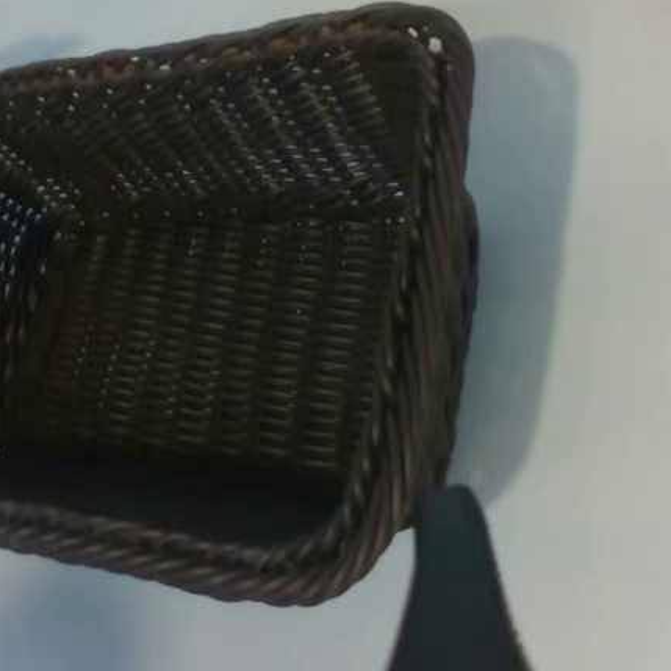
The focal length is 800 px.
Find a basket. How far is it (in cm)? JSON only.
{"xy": [163, 351], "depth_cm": 37.2}
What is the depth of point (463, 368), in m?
0.317
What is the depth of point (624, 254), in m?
0.317
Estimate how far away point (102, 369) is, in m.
0.382
